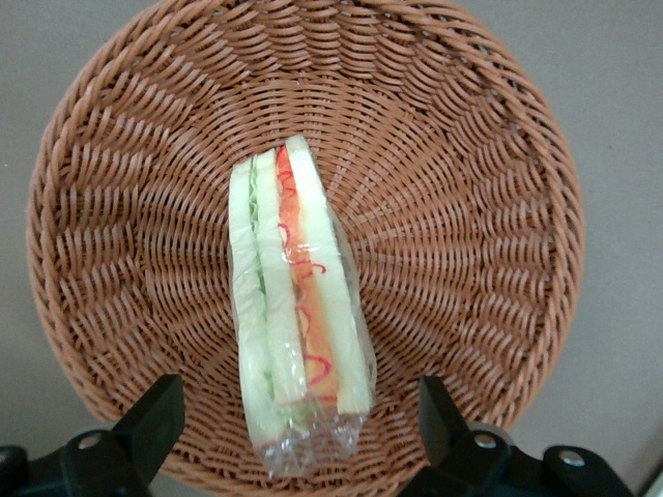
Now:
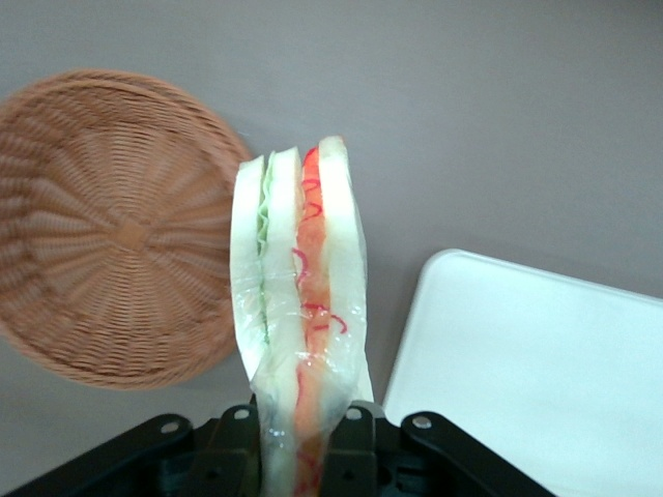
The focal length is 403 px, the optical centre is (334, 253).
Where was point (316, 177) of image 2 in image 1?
moved
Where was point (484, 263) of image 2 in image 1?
out of view
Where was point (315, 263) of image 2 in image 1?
moved
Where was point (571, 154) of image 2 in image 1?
out of view
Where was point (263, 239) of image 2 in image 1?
moved
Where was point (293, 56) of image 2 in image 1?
[630, 39]
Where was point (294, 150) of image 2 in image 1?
moved
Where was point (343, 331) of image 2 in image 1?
moved
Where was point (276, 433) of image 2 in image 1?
moved
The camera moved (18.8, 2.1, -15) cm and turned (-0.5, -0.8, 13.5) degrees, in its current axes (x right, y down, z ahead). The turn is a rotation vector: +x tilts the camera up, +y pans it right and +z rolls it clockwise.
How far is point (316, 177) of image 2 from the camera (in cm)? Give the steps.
Match in image 1: it moved, so can't triangulate
Depth by eye ≈ 14.9 cm
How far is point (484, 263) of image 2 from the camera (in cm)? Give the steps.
Match in image 1: out of view, so can't triangulate
Depth by eye ≈ 42.9 cm
